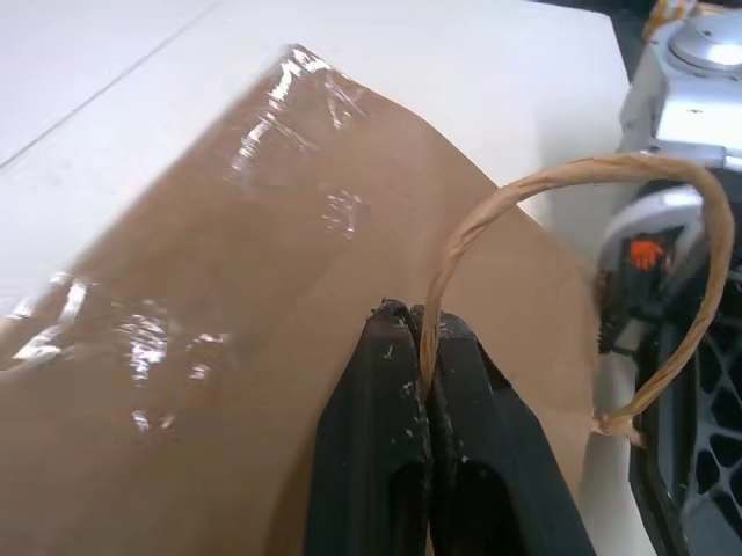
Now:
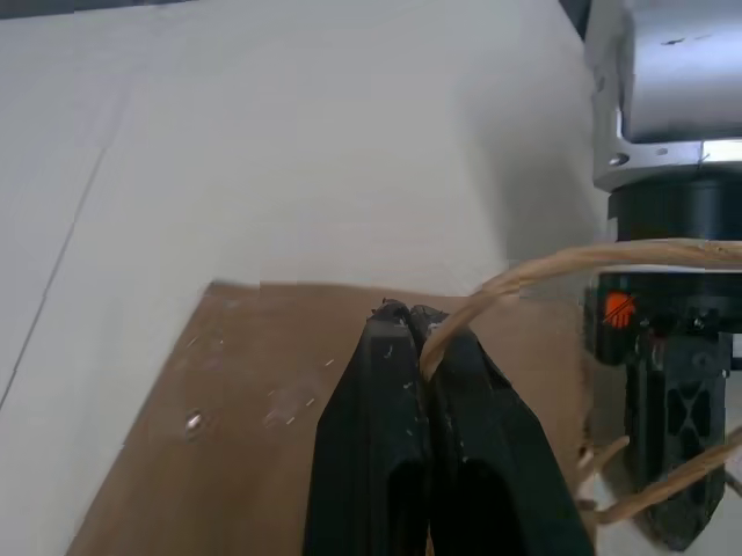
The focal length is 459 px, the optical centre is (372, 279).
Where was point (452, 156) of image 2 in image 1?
[484, 125]
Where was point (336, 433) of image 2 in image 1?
on the gripper
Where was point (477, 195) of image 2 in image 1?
[492, 155]
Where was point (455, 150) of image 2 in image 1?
[488, 121]
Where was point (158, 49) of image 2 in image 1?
out of view
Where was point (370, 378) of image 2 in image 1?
on the gripper
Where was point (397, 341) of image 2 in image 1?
on the gripper
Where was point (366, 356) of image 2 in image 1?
on the gripper
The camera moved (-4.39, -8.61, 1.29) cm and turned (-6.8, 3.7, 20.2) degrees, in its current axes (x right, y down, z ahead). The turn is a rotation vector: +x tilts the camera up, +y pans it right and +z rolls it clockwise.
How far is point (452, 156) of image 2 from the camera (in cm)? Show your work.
Match in image 1: (484, 125)
Lens distortion: small
Without the rotation = (484, 125) rotated by (6.8, -3.7, -20.2) degrees = (387, 39)
Parallax in y = 39 - 156 = -117 px
Pixels from centre = 39 - 279 = -240 px
Depth = (focal length * move down - pixels from centre * move ahead) / parallax = (459 * (-8.61) - (-240) * 1.29) / (-117) = (-3951.99 - (-309.6)) / (-117) = -3642.39 / (-117) = 31.1 cm
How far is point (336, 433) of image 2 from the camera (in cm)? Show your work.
Match in image 1: it moves with the camera, so can't triangulate
Depth ≈ 6.2 cm
